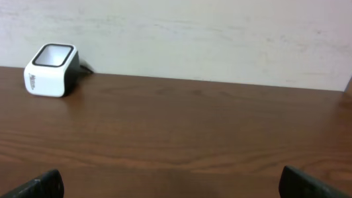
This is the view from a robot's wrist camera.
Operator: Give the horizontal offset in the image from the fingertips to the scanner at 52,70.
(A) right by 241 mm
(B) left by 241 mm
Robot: (B)
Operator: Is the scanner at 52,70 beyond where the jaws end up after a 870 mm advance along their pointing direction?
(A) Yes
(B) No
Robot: (B)
